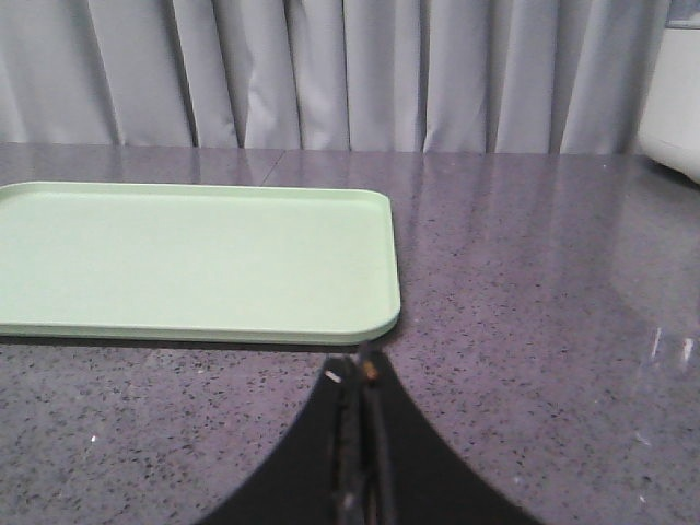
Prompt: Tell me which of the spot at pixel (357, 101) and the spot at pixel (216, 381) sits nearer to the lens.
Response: spot at pixel (216, 381)

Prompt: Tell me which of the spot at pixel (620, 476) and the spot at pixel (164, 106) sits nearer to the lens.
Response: spot at pixel (620, 476)

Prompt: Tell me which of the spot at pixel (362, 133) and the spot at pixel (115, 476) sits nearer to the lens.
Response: spot at pixel (115, 476)

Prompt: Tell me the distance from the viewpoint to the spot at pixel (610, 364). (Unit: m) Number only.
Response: 0.287

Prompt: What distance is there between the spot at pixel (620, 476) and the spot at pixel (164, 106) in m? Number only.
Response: 0.693

